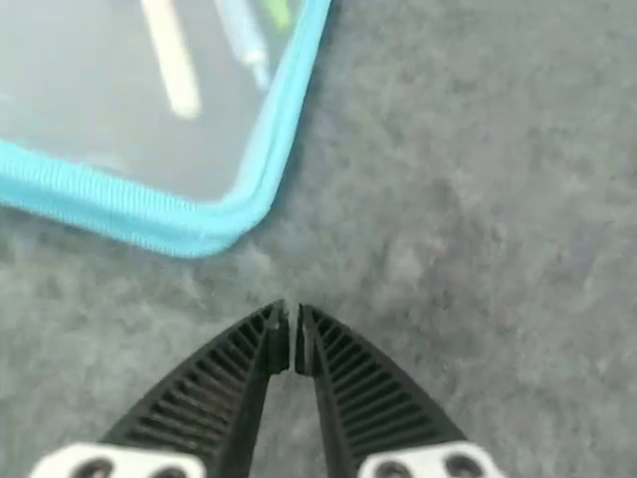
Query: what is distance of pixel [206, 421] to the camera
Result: 8.6 cm
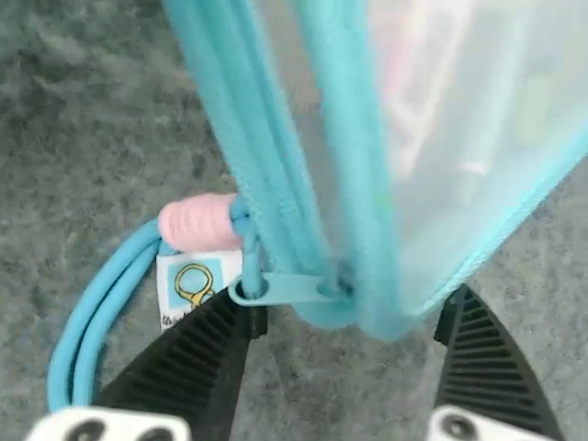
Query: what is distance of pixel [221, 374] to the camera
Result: 9.0 cm
